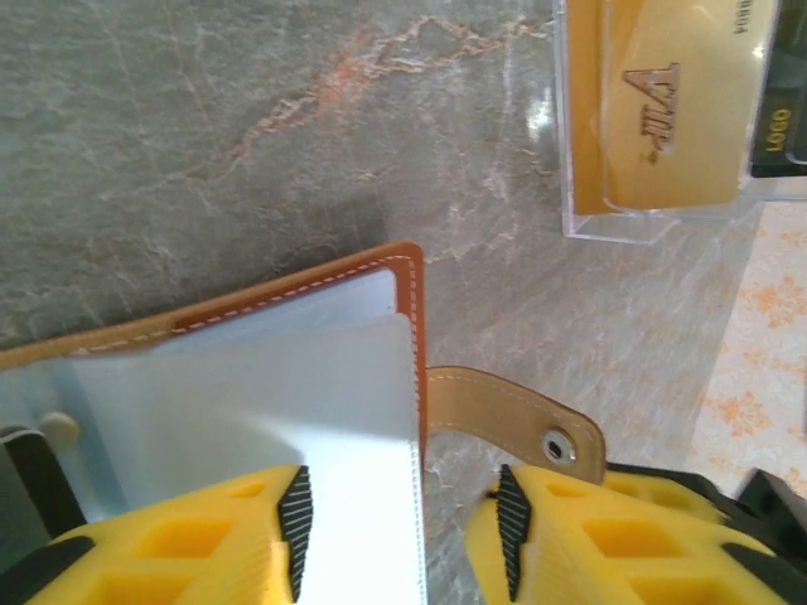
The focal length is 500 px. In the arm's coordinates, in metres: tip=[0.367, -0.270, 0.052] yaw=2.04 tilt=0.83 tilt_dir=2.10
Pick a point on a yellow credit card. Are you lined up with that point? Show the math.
Yellow credit card: pixel (682, 76)
Where the gripper would land if lowered vertically: (331, 439)
Error right in the picture: about 0.133 m
Error up in the picture: about 0.072 m
Picture right, in the arm's axes = (cos(yaw), sin(yaw)) = (cos(2.04), sin(2.04)) = (-0.452, 0.892)
Picture up, in the arm's axes = (-sin(yaw), cos(yaw)) = (-0.892, -0.452)
Move = error right * picture right + error up * picture up = 0.133 * (-0.452, 0.892) + 0.072 * (-0.892, -0.452) = (-0.124, 0.086) m
New position = tip + move = (0.367, -0.270) + (-0.124, 0.086) = (0.243, -0.184) m
Length of the move = sqrt((-0.124)^2 + 0.086^2) = 0.151 m
Lined up (within 0.02 m)? 0.151 >= 0.02, so no
